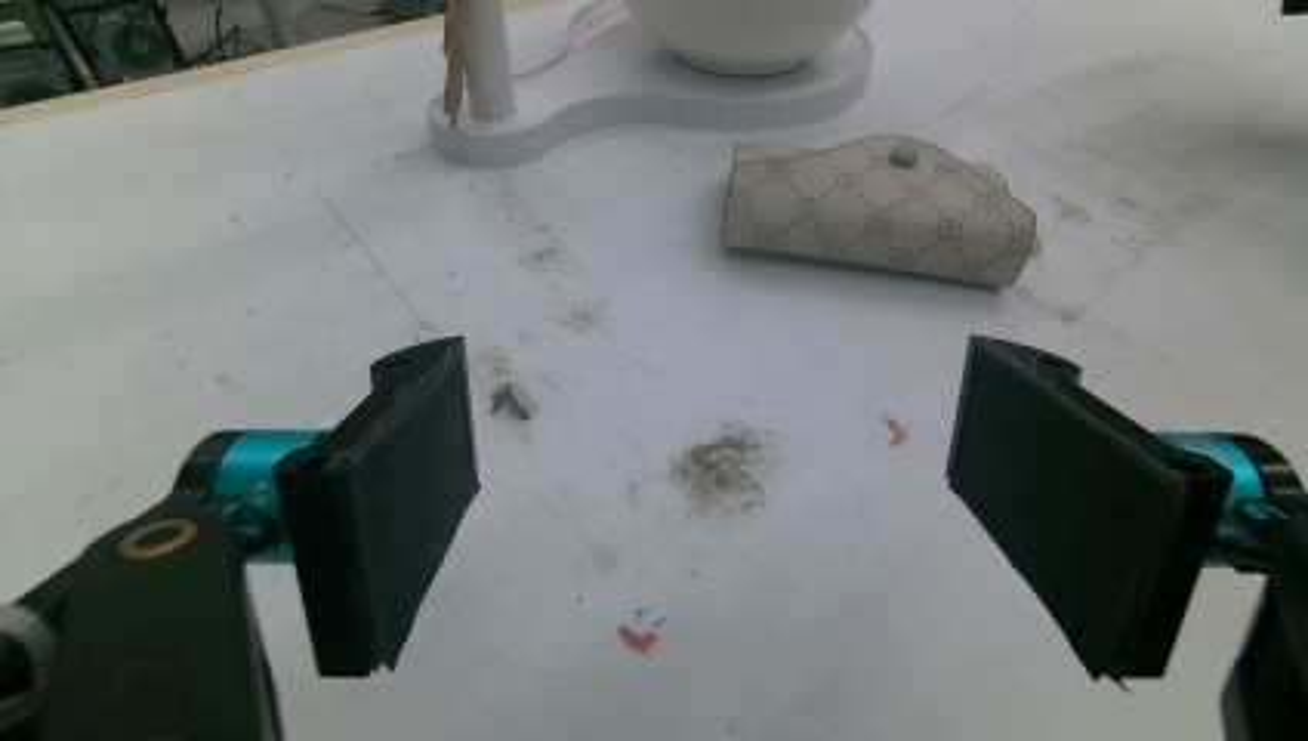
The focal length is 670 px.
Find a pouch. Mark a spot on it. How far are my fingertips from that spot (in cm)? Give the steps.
Where the fingertips would meet: pixel (711, 415), depth ≈ 11.4 cm
Pouch: pixel (880, 214), depth ≈ 23.5 cm
Forward = object depth − fingertip depth = 23.5 − 11.4 = 12.1 cm
Right of the fingertips ≈ 7.0 cm
Down from the fingertips ≈ -6.2 cm
Distance = √(forward² + right² + down²) = √(12.1² + 7.0² + (-6.2)²) = 15.3 cm
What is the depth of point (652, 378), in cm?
21.2
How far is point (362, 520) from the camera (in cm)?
7.0
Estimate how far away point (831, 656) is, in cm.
15.5
